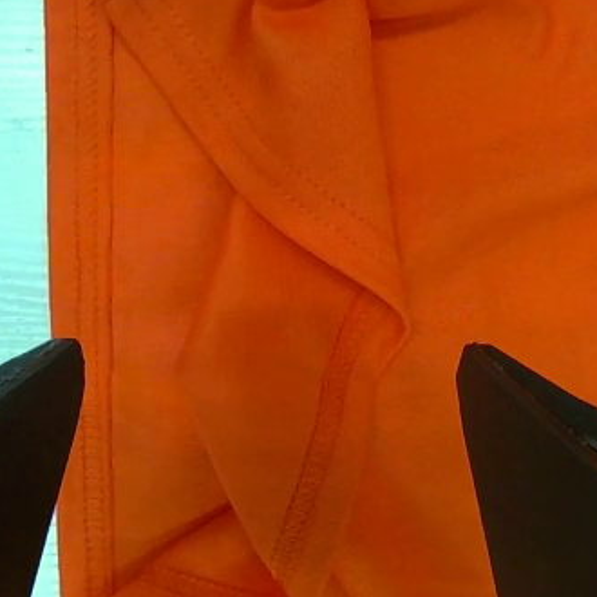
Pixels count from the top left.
Input: Is the orange cloth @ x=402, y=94 at a distance of less than 66 millimetres from the tips of the gripper fingers?
Output: No
